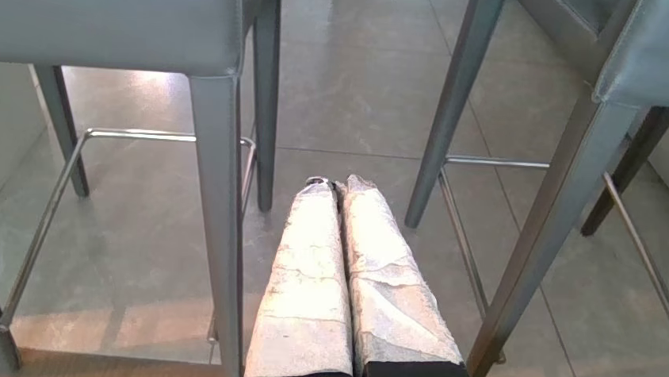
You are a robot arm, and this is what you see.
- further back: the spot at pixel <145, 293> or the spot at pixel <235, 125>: The spot at pixel <145, 293>.
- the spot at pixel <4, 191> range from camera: 104 cm.
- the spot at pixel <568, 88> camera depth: 169 cm.
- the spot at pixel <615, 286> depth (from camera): 105 cm.
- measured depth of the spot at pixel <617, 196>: 103 cm.
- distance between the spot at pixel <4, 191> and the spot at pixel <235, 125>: 84 cm.
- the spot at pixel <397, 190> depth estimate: 121 cm.
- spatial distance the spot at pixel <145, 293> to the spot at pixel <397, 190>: 61 cm.
